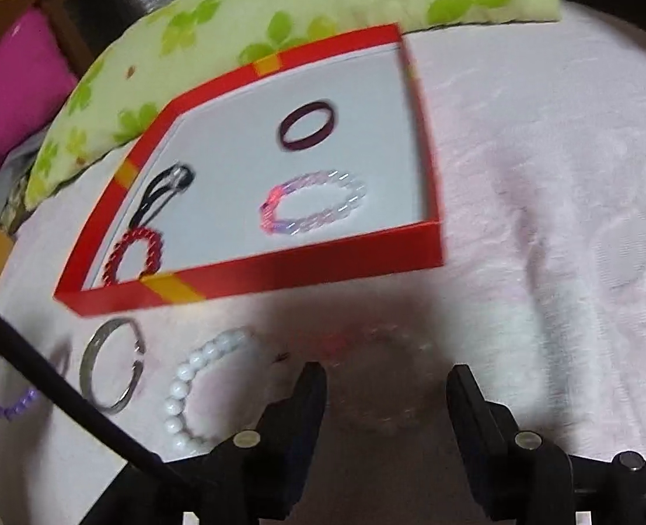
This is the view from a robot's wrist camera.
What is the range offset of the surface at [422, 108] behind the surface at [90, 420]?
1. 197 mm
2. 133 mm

2. 133 mm

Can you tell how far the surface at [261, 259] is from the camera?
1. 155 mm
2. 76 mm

1. 155 mm

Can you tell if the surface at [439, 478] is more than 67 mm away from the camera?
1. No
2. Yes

2. Yes

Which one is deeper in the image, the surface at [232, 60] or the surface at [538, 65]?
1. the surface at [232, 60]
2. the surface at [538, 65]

1. the surface at [232, 60]

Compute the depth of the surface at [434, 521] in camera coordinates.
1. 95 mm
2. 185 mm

1. 95 mm

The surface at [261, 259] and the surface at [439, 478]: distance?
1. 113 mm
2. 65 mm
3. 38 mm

1. 113 mm

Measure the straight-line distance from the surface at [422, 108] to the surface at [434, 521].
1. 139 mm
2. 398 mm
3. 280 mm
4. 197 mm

4. 197 mm

